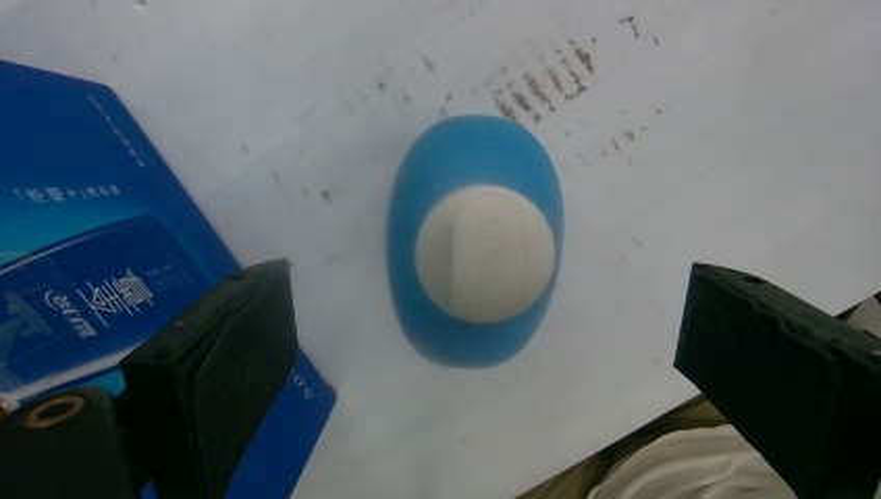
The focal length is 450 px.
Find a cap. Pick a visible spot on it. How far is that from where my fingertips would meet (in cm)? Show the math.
Where the fingertips would meet: pixel (479, 280), depth ≈ 11.4 cm
Cap: pixel (483, 252), depth ≈ 10.0 cm
Forward = object depth − fingertip depth = 10.0 − 11.4 = -1.4 cm
Right of the fingertips ≈ 0.0 cm
Down from the fingertips ≈ -0.7 cm
Total distance = √(forward² + right² + down²) = √((-1.4)² + 0.0² + (-0.7)²) = 1.6 cm
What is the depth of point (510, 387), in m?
0.32
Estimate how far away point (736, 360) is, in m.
0.08
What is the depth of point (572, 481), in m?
0.46
